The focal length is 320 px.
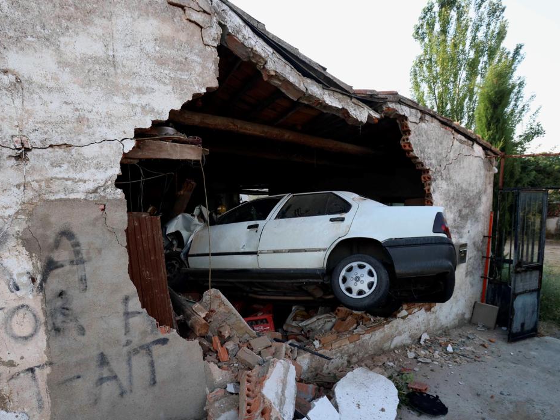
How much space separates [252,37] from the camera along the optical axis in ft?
10.3

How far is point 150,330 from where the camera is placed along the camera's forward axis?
8.76 feet

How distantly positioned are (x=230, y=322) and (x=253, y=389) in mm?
1002

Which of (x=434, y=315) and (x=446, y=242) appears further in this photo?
(x=434, y=315)

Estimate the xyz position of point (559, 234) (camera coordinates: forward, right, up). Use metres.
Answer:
(15.99, 13.28, -1.20)

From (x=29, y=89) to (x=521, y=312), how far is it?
7988 millimetres

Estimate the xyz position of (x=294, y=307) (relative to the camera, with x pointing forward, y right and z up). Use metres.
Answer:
(5.17, 0.22, -1.57)

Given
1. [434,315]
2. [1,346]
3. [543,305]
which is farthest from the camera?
[543,305]

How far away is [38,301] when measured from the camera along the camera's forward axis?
228 cm

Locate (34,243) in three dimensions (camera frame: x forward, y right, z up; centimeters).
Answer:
(225, -179, -25)

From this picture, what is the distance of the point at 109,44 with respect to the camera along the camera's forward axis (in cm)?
247

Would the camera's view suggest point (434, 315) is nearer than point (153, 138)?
No

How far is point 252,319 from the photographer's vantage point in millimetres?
4579

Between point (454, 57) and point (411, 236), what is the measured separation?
16527 millimetres

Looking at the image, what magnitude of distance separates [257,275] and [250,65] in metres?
2.63

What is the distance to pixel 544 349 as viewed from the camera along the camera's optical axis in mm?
5949

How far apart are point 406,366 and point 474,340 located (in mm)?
2017

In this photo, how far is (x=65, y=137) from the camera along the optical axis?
7.64 ft

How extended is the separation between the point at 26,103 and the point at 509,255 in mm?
8087

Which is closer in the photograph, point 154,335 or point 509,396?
point 154,335

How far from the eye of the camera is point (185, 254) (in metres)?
5.16

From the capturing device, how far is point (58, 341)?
233 cm

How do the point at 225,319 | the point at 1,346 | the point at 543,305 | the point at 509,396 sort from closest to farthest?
the point at 1,346 → the point at 225,319 → the point at 509,396 → the point at 543,305
